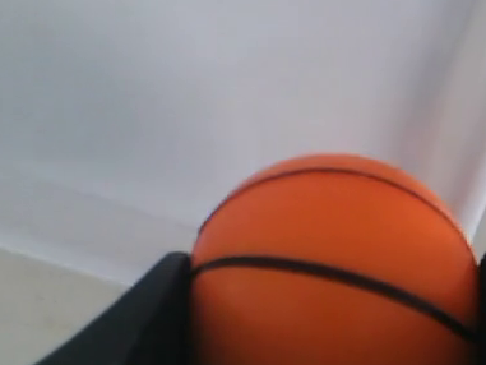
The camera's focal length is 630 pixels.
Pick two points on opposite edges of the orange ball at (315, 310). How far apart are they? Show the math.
True size ≈ 4.9 cm
Opposite edges: (191, 310), (476, 310)
Size in the image = 476 - 191 = 285 px
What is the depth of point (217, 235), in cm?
10.8
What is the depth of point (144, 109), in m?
0.175
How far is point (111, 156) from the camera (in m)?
0.180
